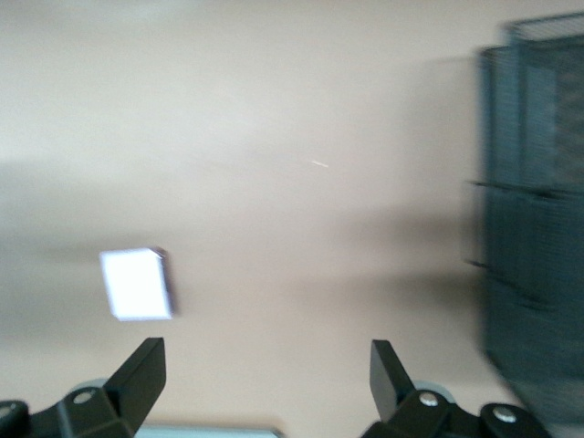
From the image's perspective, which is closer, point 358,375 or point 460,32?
point 460,32

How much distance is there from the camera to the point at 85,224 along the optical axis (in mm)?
447

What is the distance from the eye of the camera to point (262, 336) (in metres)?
0.43

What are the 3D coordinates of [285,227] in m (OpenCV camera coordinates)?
(-0.011, 0.008, 0.411)

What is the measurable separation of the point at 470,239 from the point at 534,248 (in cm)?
10.3

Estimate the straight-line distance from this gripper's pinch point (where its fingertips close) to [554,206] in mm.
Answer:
225

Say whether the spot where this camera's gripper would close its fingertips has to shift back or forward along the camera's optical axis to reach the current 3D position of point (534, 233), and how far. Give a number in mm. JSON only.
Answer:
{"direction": "forward", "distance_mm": 119}

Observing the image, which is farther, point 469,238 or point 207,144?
point 207,144

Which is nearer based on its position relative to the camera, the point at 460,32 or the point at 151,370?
the point at 151,370

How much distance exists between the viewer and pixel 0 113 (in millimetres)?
443

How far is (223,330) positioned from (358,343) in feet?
0.55

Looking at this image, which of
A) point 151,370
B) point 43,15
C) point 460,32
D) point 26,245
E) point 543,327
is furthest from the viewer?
point 26,245

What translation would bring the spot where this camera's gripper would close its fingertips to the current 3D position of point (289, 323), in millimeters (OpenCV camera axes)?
(5, 65, 264)

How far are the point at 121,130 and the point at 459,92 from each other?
385 mm

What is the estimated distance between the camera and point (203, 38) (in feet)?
1.29

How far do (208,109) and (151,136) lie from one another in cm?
7.7

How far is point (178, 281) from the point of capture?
440 mm

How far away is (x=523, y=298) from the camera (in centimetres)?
31.0

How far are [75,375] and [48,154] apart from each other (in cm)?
29.9

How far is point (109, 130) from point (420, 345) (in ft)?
1.48

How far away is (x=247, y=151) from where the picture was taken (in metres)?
0.41

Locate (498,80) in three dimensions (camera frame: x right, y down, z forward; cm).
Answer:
(20.8, -14.2, 35.5)

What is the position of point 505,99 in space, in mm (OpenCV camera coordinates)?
(215, -123, 355)

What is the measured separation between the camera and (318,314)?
0.42 m

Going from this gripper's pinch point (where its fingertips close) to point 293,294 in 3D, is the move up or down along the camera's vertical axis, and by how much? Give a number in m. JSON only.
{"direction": "down", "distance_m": 0.028}

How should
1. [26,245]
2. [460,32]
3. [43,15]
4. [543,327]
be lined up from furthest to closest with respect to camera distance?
[26,245] > [43,15] > [460,32] > [543,327]

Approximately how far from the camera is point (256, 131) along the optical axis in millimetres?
401
